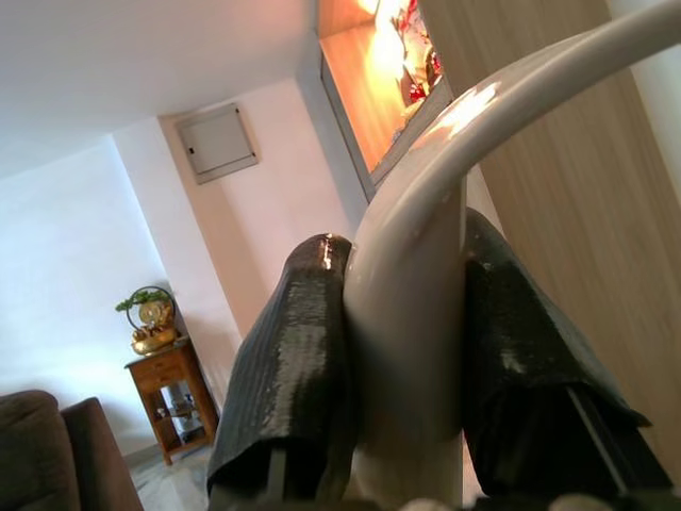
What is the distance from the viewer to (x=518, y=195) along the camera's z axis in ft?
3.32

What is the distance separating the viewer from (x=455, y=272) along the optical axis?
6.3 centimetres

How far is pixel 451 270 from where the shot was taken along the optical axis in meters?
0.06

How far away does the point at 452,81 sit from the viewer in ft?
3.47

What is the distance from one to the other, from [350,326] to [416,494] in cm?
3.4

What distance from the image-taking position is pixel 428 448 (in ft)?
0.23

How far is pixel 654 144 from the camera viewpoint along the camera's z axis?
1042 mm

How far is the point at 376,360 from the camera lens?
2.67 inches

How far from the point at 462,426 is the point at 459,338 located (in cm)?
1.4

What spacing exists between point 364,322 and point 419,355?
0.033 ft

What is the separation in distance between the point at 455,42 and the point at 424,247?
3.796 feet

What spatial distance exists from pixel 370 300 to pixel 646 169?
1221mm

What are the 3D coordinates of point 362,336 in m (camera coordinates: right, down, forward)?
(0.004, 0.014, 0.067)

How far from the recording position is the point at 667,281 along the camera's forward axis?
3.413 feet

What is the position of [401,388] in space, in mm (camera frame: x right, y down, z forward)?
(10, 22, 69)

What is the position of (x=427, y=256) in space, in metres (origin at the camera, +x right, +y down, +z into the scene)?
(0.013, 0.001, 0.062)

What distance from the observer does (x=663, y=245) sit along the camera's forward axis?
1.03 m

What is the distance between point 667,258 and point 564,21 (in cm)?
64.2
